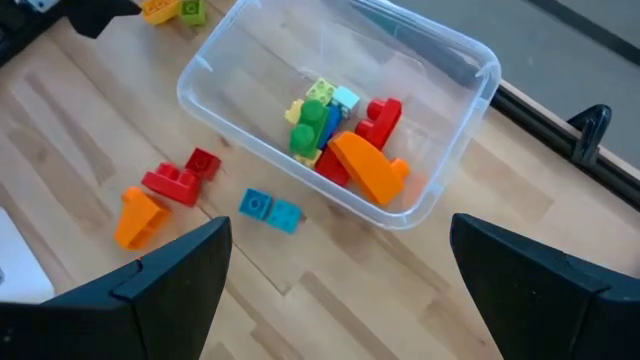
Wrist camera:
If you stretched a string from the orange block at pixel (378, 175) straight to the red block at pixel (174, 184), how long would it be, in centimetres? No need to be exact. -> The straight-line distance between the orange block at pixel (378, 175) and the red block at pixel (174, 184) is 25cm.
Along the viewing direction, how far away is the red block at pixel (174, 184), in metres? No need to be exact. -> The depth of the red block at pixel (174, 184) is 0.40m.
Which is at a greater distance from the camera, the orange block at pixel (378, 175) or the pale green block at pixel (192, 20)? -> Of the pair the orange block at pixel (378, 175) and the pale green block at pixel (192, 20), the one farther out is the pale green block.
